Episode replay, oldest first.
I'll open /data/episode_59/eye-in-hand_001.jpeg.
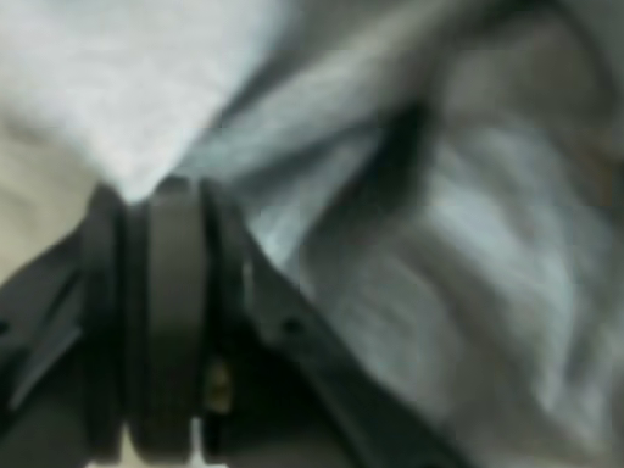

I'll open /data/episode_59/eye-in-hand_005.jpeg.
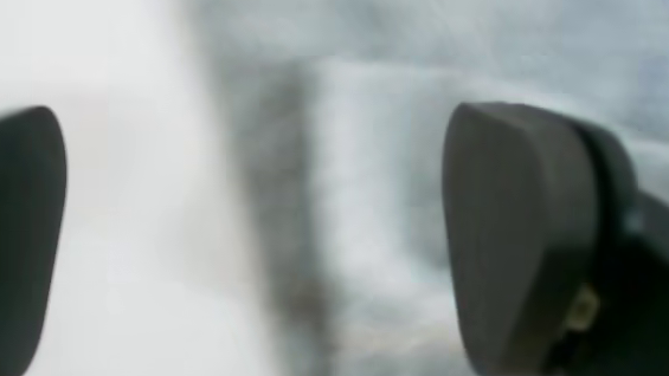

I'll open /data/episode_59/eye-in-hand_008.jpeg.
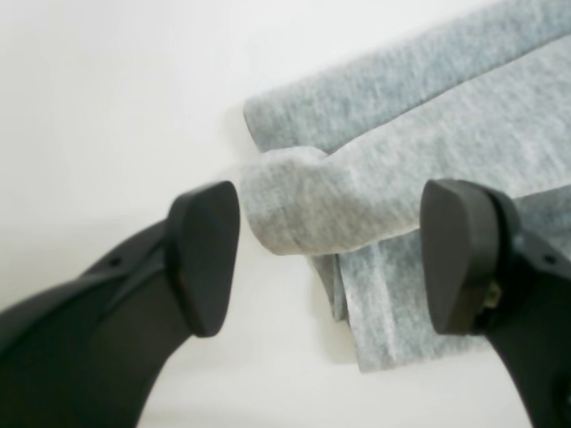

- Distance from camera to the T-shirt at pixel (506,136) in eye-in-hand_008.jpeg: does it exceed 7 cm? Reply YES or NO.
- YES.
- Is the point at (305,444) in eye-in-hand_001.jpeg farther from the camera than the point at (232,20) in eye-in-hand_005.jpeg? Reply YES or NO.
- NO.
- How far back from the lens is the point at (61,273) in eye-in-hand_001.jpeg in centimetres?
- 8.9 cm.
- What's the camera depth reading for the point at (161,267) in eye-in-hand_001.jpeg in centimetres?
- 9.0 cm.
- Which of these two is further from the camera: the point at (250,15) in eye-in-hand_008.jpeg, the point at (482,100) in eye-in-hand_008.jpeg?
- The point at (250,15) in eye-in-hand_008.jpeg.
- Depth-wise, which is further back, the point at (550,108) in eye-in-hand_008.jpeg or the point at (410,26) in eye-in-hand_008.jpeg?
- The point at (410,26) in eye-in-hand_008.jpeg.
